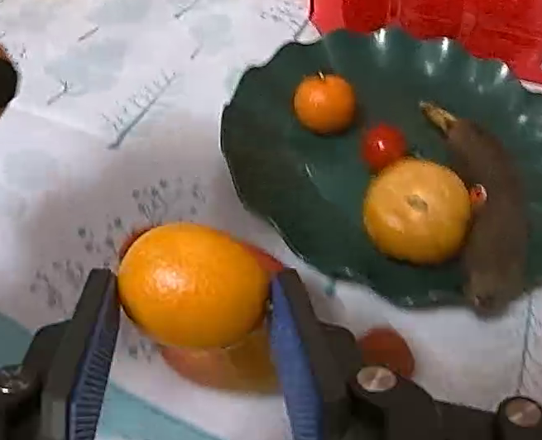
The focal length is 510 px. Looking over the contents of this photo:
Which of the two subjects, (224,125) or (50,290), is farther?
(224,125)

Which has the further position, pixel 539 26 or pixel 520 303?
pixel 539 26

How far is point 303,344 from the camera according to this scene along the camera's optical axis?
9.3 cm

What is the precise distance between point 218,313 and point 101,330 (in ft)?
0.09

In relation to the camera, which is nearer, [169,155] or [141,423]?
[141,423]

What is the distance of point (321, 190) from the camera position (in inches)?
11.77

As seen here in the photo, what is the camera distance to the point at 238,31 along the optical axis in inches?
16.90

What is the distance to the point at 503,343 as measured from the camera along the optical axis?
0.786 feet

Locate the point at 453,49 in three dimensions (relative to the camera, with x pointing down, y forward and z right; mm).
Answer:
(-131, 372, 150)

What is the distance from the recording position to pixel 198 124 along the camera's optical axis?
1.119 feet

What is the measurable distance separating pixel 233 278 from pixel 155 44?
0.35 m

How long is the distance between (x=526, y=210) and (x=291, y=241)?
12.9 centimetres

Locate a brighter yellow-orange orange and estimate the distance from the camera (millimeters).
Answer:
[195, 285], 111 millimeters

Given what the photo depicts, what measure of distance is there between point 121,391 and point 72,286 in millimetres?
67

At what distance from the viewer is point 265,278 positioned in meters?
0.12

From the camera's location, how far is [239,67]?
1.275 ft

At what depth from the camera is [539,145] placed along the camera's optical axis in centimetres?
31.9

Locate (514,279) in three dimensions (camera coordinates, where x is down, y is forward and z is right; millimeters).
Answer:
(30, 214, 113)
